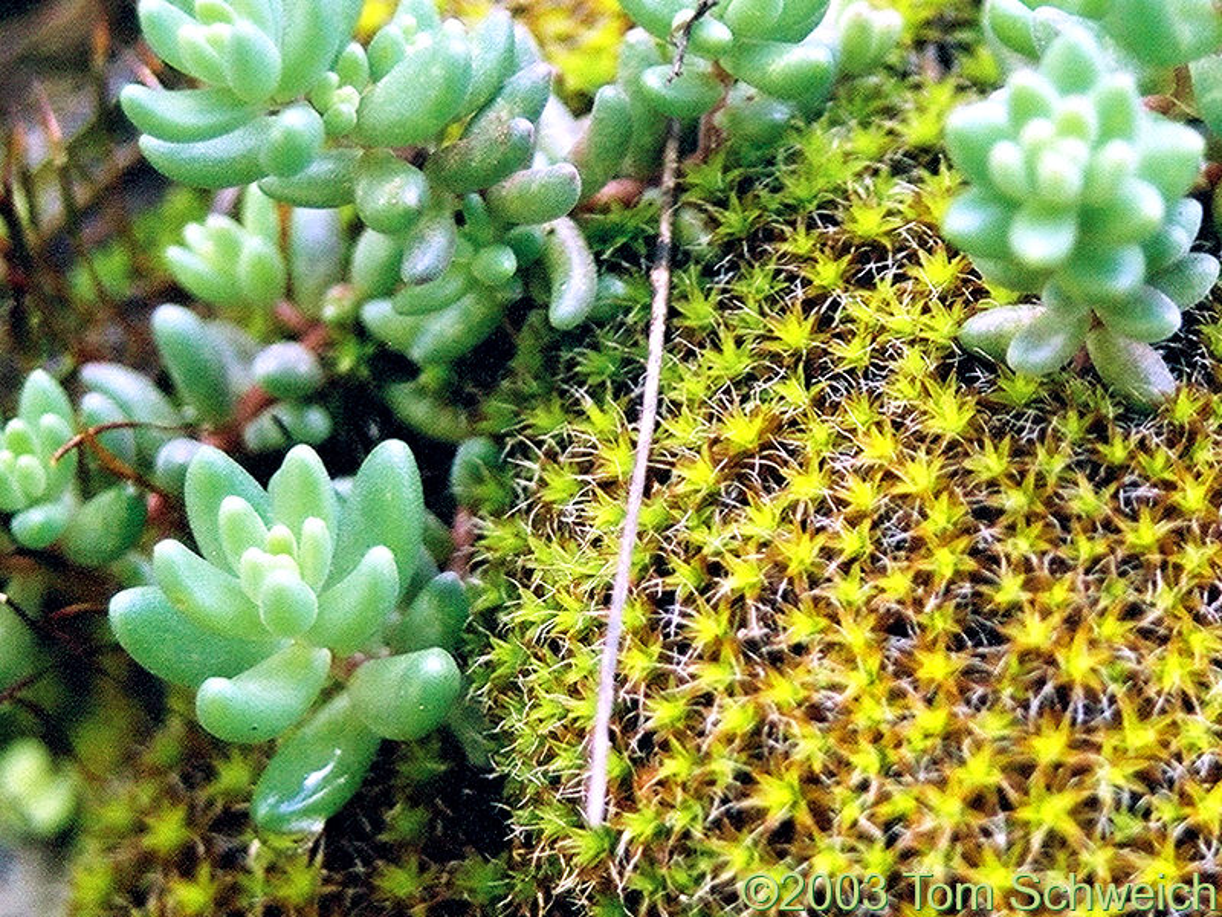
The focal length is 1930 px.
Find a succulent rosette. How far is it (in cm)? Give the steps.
Location: (300, 621)
Edges: (220, 453), (342, 801)
Apparent span = √((342 - 220)² + (801 - 453)²) = 369 px
True span ≈ 2.3 cm
Depth = focal length × true span / apparent span = 1930 × 2.3 / 369 = 12.0 cm
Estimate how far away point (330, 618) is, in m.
0.12
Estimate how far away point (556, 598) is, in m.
0.12
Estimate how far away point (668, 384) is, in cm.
12.9
